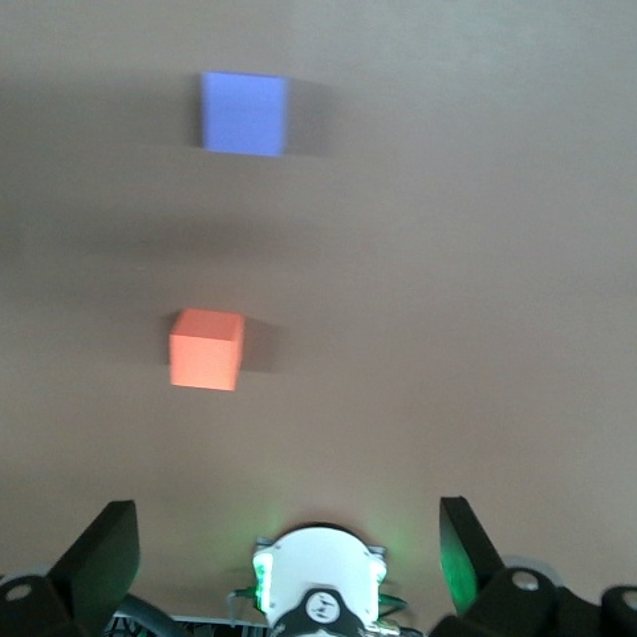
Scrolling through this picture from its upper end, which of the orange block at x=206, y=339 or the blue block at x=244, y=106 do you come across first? The blue block
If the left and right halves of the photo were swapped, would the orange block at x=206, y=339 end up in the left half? No
